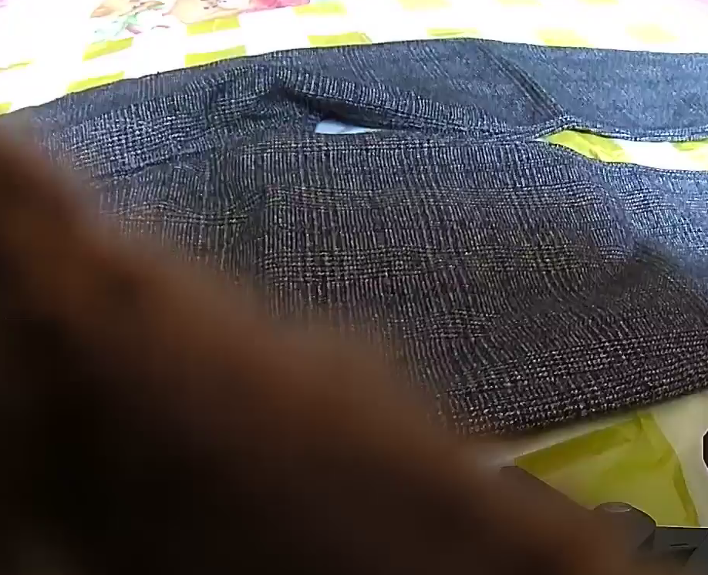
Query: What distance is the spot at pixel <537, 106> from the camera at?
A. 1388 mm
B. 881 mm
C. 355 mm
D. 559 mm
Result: C
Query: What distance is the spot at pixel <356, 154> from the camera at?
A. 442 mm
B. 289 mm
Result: B
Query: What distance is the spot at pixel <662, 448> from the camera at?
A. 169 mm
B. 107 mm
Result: A
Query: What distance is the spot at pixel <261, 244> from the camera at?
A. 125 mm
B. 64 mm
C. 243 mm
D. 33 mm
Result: C
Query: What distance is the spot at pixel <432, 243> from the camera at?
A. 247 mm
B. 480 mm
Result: A
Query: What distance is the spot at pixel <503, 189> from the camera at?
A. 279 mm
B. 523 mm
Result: A
